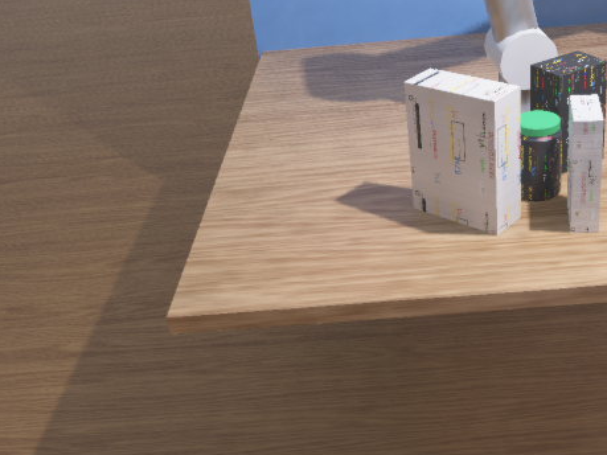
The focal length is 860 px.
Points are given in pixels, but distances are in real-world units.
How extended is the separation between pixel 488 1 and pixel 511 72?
0.395ft

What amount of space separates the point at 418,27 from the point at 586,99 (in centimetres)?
90.0

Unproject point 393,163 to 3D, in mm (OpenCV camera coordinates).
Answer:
(151, -108, 1434)

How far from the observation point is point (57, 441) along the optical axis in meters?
1.866

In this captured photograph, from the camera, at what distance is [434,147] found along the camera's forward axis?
3.946 feet

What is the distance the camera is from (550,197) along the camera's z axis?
125.1cm

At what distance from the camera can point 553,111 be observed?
1.278 meters

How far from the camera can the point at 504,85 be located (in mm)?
1133

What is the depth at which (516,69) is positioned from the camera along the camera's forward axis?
1.397m

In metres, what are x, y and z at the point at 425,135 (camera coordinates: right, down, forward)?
(0.173, -0.131, 1.206)

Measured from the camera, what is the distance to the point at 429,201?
1.259m

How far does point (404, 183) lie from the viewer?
1.366 meters

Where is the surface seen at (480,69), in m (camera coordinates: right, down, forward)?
(0.372, -0.332, 1.769)

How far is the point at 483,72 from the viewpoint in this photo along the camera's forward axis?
5.754ft
